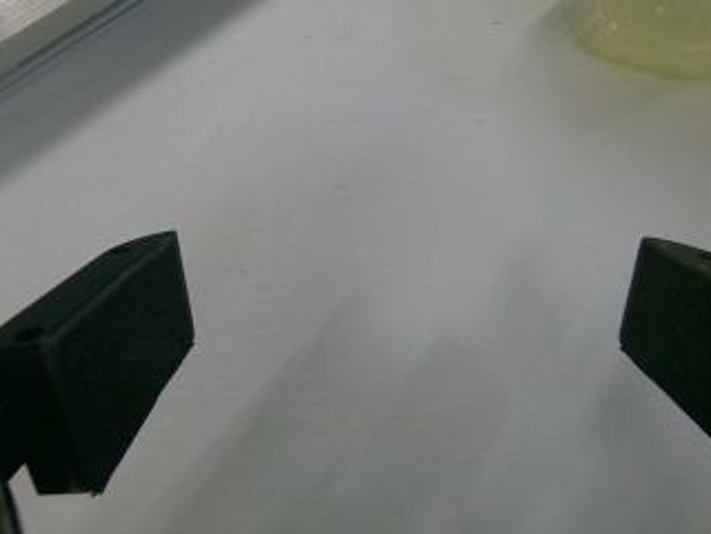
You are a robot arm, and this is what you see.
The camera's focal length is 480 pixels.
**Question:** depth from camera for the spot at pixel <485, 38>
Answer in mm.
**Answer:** Somewhere near 183 mm.

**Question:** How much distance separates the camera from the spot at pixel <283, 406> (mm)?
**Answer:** I'd estimate 127 mm.

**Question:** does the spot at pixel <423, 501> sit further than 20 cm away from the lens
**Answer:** No.

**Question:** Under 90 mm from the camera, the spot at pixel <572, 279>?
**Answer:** No.

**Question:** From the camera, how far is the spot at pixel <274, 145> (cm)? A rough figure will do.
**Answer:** The depth is 17 cm.

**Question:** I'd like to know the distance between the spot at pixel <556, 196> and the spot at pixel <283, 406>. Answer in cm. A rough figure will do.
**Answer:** Just about 10 cm.

